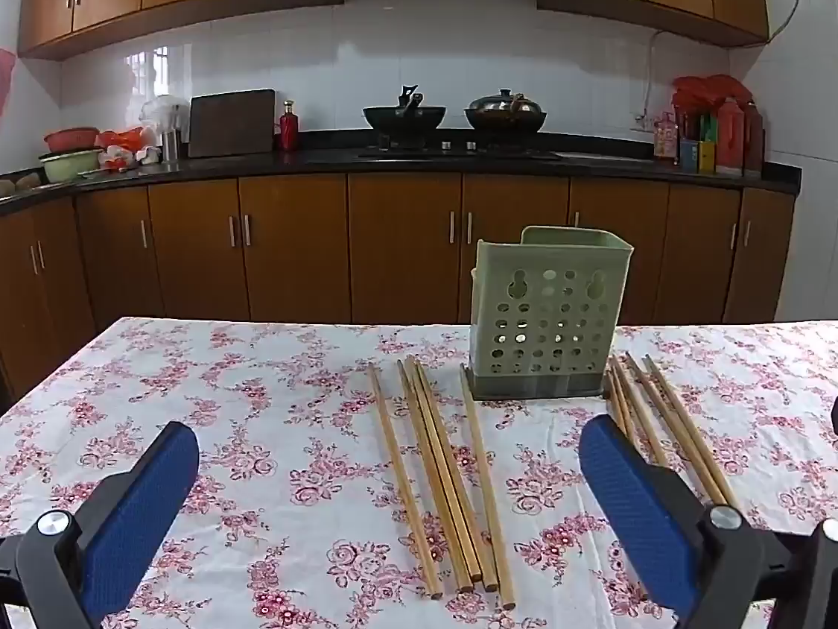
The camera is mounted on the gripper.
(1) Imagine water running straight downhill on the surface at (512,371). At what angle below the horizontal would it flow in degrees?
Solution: 88 deg
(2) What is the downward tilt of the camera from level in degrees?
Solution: 23 deg
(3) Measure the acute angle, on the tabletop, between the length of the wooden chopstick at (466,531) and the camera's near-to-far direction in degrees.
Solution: 10 deg
